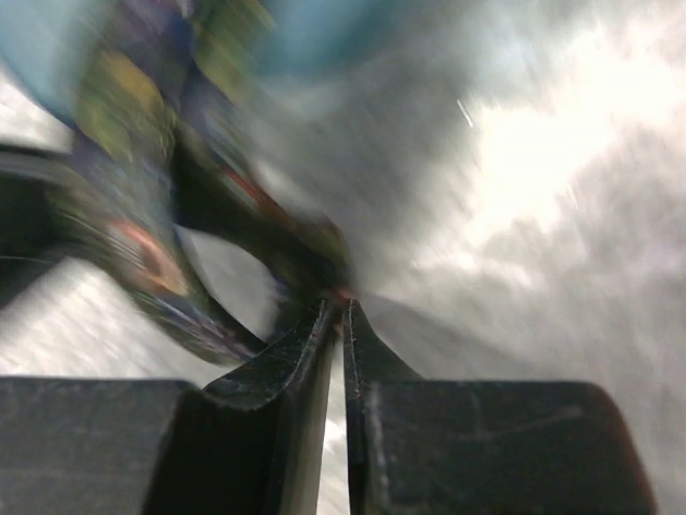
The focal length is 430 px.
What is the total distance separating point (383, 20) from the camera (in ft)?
0.474

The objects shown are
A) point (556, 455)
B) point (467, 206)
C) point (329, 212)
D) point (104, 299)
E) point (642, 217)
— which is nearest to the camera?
point (556, 455)

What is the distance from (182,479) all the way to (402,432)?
0.024 m

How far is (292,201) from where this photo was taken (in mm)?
173

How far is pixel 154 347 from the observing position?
0.229m

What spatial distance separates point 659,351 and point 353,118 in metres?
0.120

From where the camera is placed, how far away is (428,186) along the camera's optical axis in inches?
5.67

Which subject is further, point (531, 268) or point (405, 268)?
point (405, 268)

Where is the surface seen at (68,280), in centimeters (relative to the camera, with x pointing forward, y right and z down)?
(26.5, -16.9, 1.4)

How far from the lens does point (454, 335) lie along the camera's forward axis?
146mm

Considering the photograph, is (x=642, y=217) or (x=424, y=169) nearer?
(x=642, y=217)

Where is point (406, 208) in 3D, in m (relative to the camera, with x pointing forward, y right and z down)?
(0.149, 0.022, -0.017)

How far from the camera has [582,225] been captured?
0.402 ft

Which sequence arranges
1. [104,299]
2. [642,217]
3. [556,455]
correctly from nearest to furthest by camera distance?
[556,455], [642,217], [104,299]

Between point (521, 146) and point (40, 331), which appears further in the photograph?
point (40, 331)

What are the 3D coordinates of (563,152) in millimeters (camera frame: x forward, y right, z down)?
(123, 64, -31)

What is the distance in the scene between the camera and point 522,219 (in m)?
0.131

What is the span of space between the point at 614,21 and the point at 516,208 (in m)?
0.056

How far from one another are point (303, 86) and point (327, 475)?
15.9cm

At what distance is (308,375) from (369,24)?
0.118 m

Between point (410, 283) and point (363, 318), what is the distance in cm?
2.5

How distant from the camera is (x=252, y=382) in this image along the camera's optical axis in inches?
3.09

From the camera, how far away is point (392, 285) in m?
0.155
